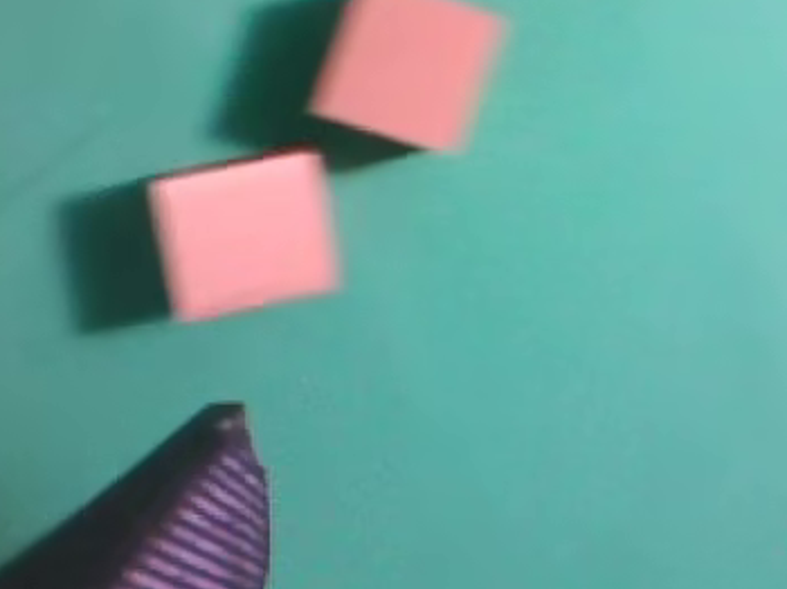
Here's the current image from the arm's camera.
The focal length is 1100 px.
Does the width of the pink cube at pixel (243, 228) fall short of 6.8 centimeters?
yes

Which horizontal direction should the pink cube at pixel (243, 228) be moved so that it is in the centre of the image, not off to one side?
right

